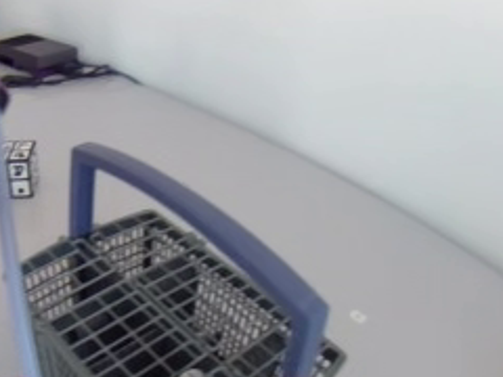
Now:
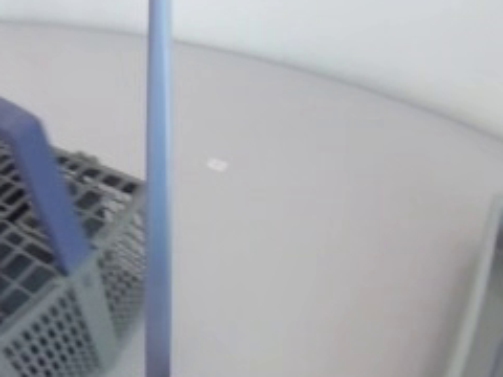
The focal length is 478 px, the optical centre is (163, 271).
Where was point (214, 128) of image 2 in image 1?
[358, 278]
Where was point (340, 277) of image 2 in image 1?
out of view
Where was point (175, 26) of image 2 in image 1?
[327, 154]
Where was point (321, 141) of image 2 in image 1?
[447, 314]
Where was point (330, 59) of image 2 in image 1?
[463, 229]
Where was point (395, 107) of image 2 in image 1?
out of view
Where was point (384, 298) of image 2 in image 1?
out of view
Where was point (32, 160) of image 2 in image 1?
[309, 342]
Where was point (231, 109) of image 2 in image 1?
[373, 261]
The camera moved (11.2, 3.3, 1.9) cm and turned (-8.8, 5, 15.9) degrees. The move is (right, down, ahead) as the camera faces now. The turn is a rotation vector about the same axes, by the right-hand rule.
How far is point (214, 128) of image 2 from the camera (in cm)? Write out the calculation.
Match in image 1: (358, 278)
Lens distortion: too large to triangulate
Depth by eye ≈ 54.3 cm
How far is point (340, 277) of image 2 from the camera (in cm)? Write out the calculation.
Match in image 1: out of view, so can't triangulate
Depth by eye ≈ 39.0 cm
